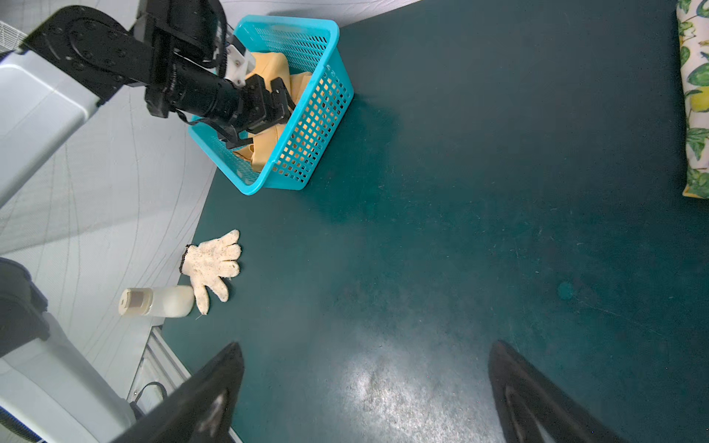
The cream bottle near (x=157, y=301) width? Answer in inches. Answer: Approx. 2.2 in.
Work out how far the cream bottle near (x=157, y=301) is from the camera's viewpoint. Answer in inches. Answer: Approx. 19.8 in.
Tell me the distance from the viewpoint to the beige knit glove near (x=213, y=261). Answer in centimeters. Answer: Approx. 54.2 cm.
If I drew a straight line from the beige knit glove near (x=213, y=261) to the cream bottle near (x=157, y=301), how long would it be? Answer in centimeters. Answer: Approx. 12.0 cm.
